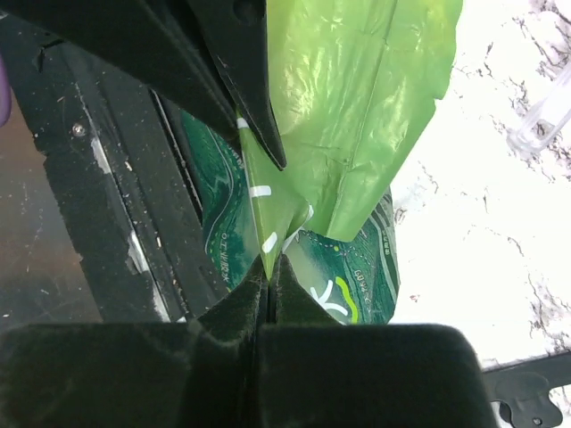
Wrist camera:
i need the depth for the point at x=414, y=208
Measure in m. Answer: 0.288 m.
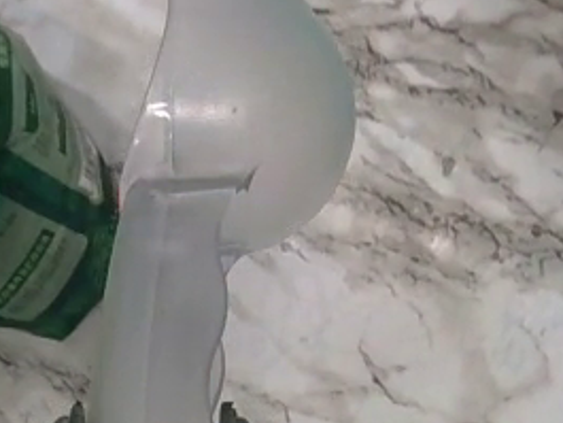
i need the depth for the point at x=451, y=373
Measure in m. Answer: 0.321 m.
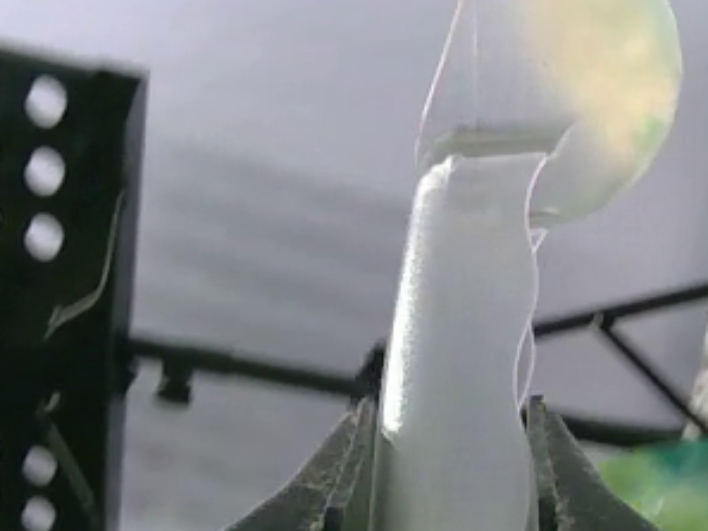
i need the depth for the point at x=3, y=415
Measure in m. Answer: 0.675 m.
